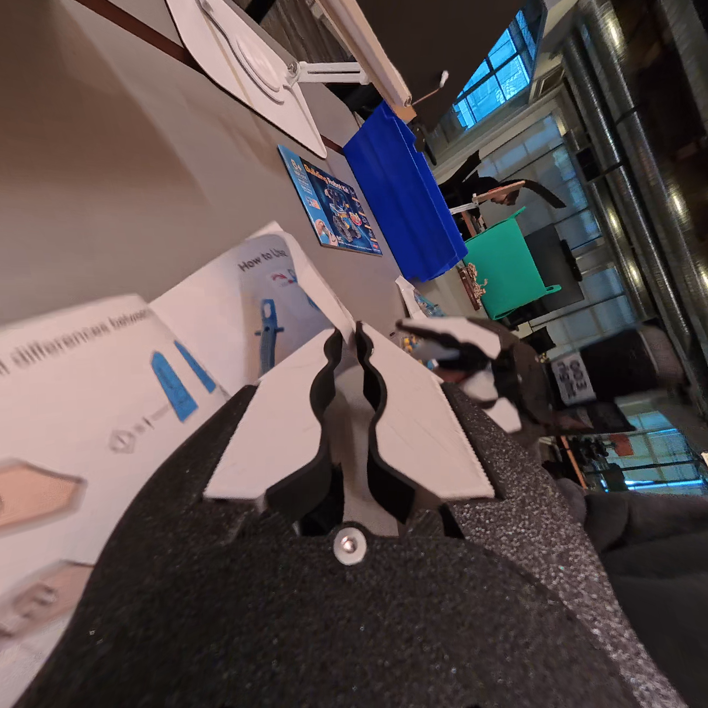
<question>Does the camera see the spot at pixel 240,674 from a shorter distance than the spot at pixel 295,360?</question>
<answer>Yes</answer>
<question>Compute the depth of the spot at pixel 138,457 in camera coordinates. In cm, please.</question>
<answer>About 13.6 cm</answer>
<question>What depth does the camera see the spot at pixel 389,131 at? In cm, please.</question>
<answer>About 48.9 cm</answer>
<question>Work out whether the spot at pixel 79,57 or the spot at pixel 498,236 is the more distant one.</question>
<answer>The spot at pixel 498,236</answer>
